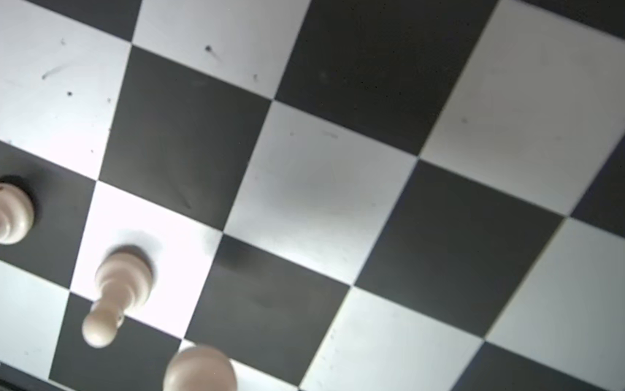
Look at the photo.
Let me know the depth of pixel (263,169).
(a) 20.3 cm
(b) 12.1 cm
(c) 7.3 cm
b
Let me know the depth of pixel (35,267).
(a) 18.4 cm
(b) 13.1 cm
b
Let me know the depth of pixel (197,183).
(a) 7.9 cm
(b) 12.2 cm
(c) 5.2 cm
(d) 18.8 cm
b
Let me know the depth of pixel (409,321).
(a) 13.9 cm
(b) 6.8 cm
a
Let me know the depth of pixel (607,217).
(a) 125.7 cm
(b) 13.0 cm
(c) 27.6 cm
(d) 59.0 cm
b
